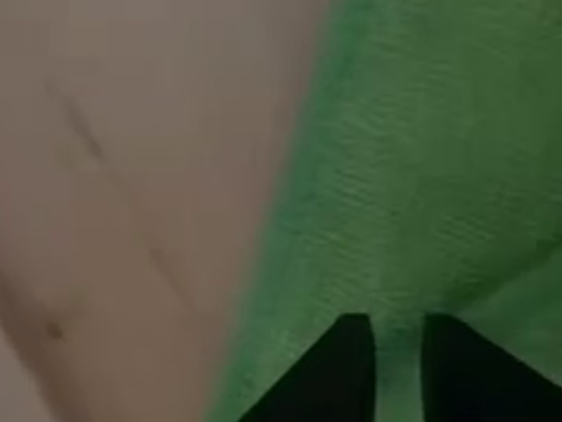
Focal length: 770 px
In this image, the depth of the spot at pixel 226,318 is roughly 5.0 in.
In this image, the depth of the spot at pixel 461,214 is roughly 4.3 in.
In this image, the depth of the spot at pixel 233,238 is roughly 4.8 in.
In this image, the depth of the spot at pixel 58,311 is roughly 5.3 in.
In this image, the depth of the spot at pixel 219,122 is roughly 4.6 in.
In this image, the depth of the spot at pixel 340,399 is roughly 3.0 in.
